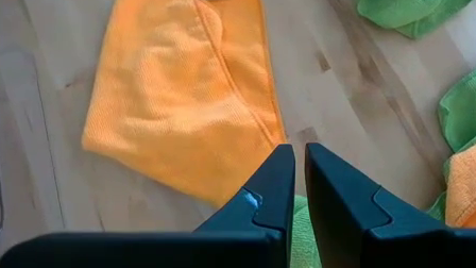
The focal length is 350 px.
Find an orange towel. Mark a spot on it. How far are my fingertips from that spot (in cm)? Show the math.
Where the fingertips would meet: pixel (306, 162), depth ~ 10.9 cm
Orange towel: pixel (184, 121), depth ~ 31.3 cm
Forward = object depth - fingertip depth = 31.3 - 10.9 = 20.4 cm
Right of the fingertips ~ -9.1 cm
Down from the fingertips ~ -0.2 cm
Straight-line distance = sqrt(forward**2 + right**2 + down**2) = sqrt(20.4**2 + (-9.1)**2 + (-0.2)**2) = 22.3 cm
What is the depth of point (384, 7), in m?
0.34
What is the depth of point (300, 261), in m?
0.27
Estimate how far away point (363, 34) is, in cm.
36.3
